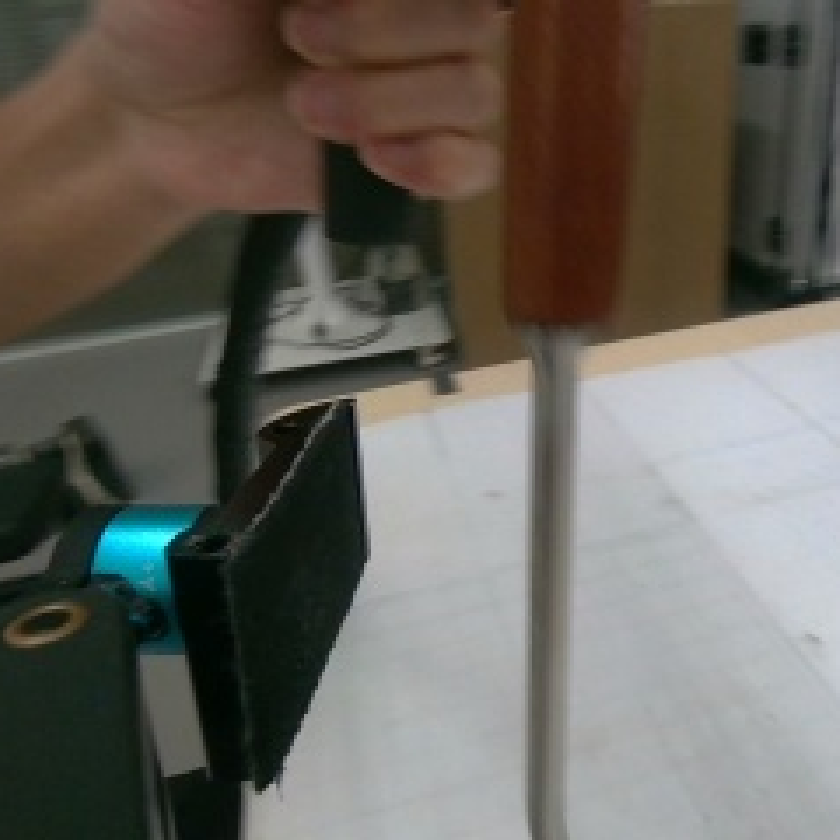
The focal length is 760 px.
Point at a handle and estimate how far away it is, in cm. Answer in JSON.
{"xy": [369, 204], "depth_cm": 19.7}
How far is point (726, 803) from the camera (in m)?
0.289
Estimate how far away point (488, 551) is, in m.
0.435
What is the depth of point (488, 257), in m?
1.914
